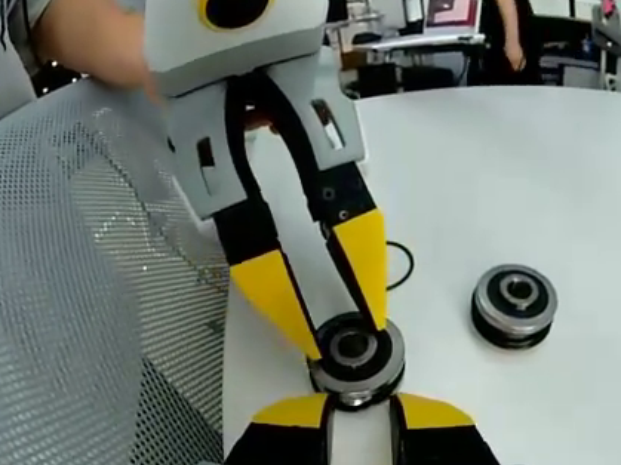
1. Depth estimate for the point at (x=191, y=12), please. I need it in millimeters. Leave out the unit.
87
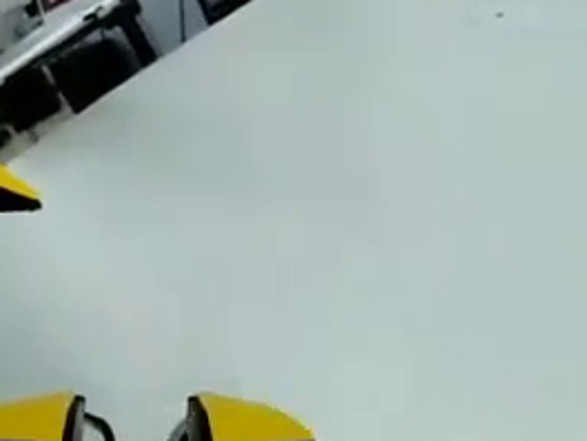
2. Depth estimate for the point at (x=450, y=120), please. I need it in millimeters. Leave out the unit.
305
